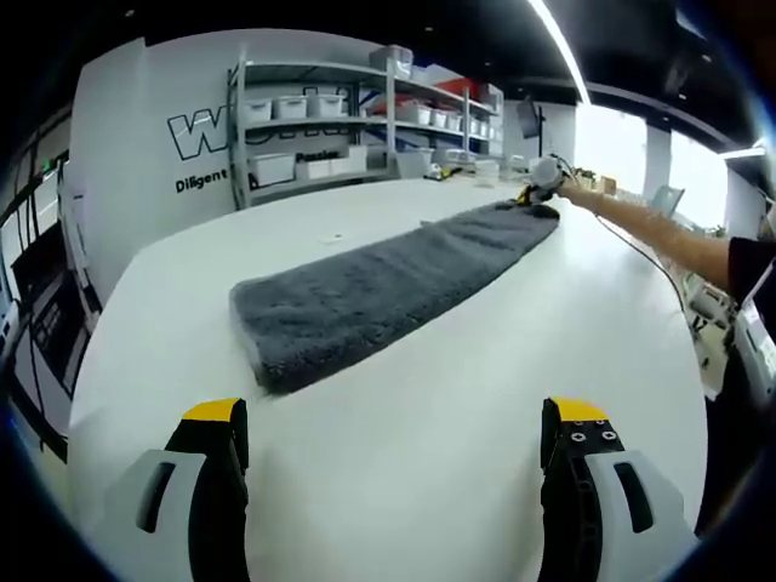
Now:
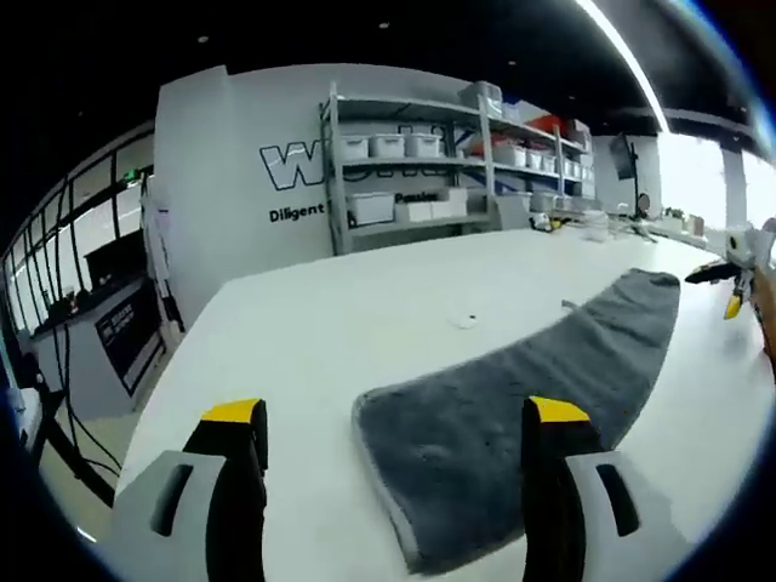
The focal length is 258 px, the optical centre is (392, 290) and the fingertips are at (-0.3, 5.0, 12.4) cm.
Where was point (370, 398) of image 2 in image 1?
[243, 285]
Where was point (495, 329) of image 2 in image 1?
[354, 241]
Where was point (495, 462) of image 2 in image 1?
[330, 312]
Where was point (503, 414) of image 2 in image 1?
[341, 285]
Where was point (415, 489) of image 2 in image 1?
[267, 330]
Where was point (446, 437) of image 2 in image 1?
[295, 300]
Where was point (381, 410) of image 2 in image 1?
[249, 291]
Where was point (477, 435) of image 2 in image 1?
[317, 297]
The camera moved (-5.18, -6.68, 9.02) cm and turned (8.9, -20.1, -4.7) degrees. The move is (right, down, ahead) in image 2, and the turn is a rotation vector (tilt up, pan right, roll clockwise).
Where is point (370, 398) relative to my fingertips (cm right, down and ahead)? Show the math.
Match in image 1: (243, 285)
Lens distortion: too large to triangulate
Depth ≈ 22.2 cm
Right of the camera ≈ -2.0 cm
Down from the camera ≈ 9.8 cm
From the fingertips = (right, down, depth) - fingertips = (-2.0, 9.8, 22.2) - (-0.3, 5.0, 12.4) = (-1.7, 4.8, 9.8) cm
Would closing now pinch that exact spot? no
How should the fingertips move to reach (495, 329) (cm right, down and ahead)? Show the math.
Match in image 1: (354, 241)
Lens distortion: too large to triangulate
Depth ≈ 32.7 cm
Right of the camera ≈ 13.9 cm
Down from the camera ≈ 5.2 cm
From the fingertips = (right, down, depth) - fingertips = (13.9, 5.2, 32.7) - (-0.3, 5.0, 12.4) = (14.2, 0.2, 20.3) cm
Would closing now pinch that exact spot? no
